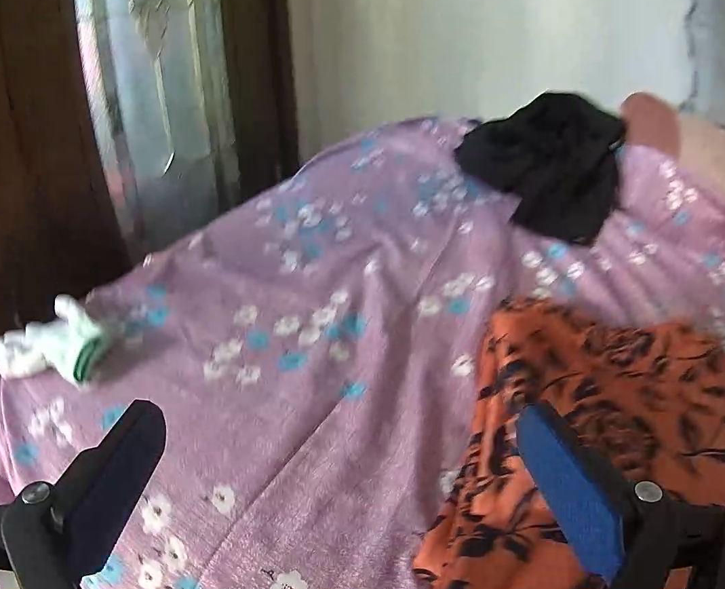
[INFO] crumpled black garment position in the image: x=551, y=163
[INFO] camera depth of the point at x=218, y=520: 221 millimeters.
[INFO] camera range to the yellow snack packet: Not in view.
